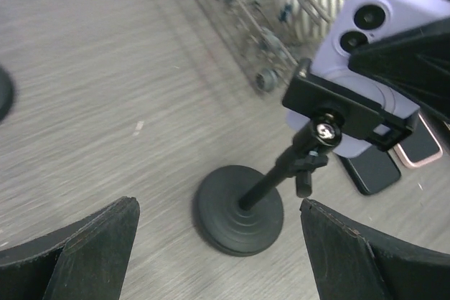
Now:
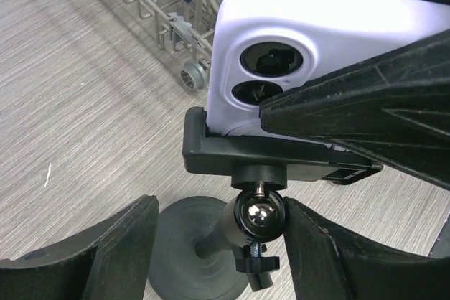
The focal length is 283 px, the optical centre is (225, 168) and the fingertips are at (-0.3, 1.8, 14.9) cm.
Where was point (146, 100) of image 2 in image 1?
[222, 90]
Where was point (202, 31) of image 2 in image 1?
[286, 46]
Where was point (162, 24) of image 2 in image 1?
[250, 35]
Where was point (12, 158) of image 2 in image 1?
[114, 109]
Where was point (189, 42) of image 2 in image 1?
[273, 52]
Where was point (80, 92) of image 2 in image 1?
[174, 73]
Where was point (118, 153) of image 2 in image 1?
[194, 125]
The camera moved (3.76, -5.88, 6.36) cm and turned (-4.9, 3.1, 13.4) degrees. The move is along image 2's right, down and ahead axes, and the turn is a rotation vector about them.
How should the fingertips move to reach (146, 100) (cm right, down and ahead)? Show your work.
In image 1: (222, 90)
Lens distortion: small
Without the rotation = (222, 90) rotated by (4.9, -3.1, -13.4) degrees = (185, 68)
Parallax in x = 185 - 146 = 39 px
Pixels from centre = 185 - 225 = -40 px
Depth = (focal length * move right - pixels from centre * move ahead) / parallax = (283 * 3.76 - (-40) * 6.36) / 39 = (1064.08 - (-254.4)) / 39 = 1318.48 / 39 = 33.8 cm
Right of the camera ≈ -9.6 cm
Down from the camera ≈ -8.2 cm
Offset = (right, down, depth) - fingertips = (-9.6, -8.2, 33.8) - (-0.3, 1.8, 14.9) = (-9.3, -10.0, 18.9) cm
Between the fingers? no
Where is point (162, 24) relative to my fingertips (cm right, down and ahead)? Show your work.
In image 1: (250, 35)
Lens distortion: small
Without the rotation = (250, 35) rotated by (4.9, -3.1, -13.4) degrees = (200, 4)
Parallax in x = 200 - 162 = 38 px
Pixels from centre = 200 - 225 = -25 px
Depth = (focal length * move right - pixels from centre * move ahead) / parallax = (283 * 3.76 - (-25) * 6.36) / 38 = (1064.08 - (-159)) / 38 = 1223.08 / 38 = 32.2 cm
Right of the camera ≈ -7.2 cm
Down from the camera ≈ -16.7 cm
Offset = (right, down, depth) - fingertips = (-7.2, -16.7, 32.2) - (-0.3, 1.8, 14.9) = (-6.9, -18.5, 17.3) cm
Between the fingers? no
